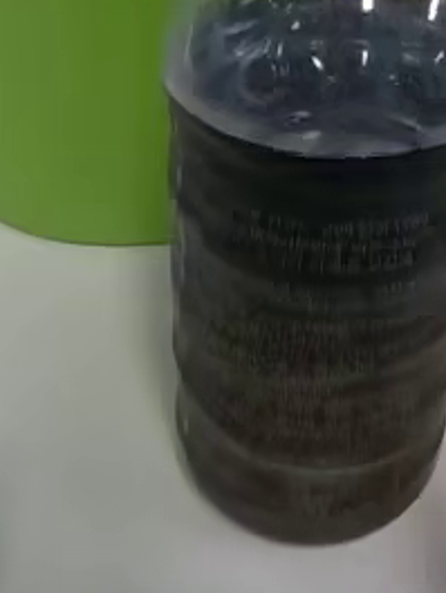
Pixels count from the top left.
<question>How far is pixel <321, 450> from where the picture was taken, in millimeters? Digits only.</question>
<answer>197</answer>
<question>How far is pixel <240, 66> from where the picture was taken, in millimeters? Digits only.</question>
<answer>146</answer>
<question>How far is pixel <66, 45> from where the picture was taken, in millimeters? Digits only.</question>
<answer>257</answer>
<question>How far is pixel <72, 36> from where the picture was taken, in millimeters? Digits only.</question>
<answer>254</answer>
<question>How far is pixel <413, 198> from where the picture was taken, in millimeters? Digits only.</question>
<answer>149</answer>
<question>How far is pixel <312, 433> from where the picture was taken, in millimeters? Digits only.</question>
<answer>193</answer>
